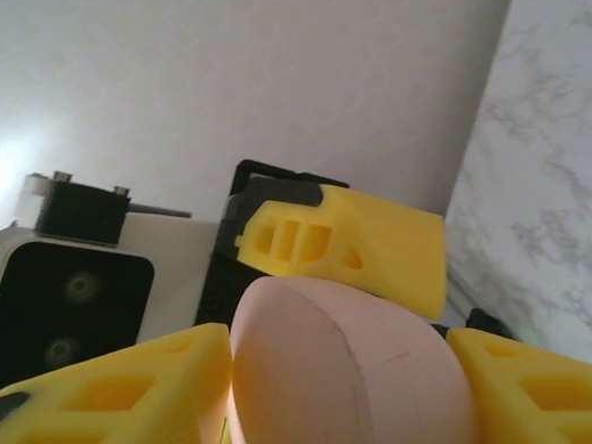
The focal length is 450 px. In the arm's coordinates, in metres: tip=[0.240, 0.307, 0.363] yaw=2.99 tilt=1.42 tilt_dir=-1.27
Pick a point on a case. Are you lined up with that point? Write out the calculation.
Case: pixel (348, 364)
Where the gripper would land, going straight down: (342, 339)
Gap right in the image ≈ 0.026 m
Gap up in the image ≈ -0.011 m
Image right, in the arm's axes = (cos(yaw), sin(yaw)) = (cos(2.99), sin(2.99)) = (-0.989, 0.151)
Image up, in the arm's axes = (-sin(yaw), cos(yaw)) = (-0.151, -0.989)
Move = gap right × image right + gap up × image up = 0.026 × (-0.989, 0.151) + (-0.011) × (-0.151, -0.989) = (-0.024, 0.015) m
Target = tip + move = (0.240, 0.307) + (-0.024, 0.015) = (0.216, 0.322) m
Length of the move = √((-0.024)² + 0.015²) = 0.028 m
Lined up (within 0.02 m)? 0.028 ≥ 0.02, so no
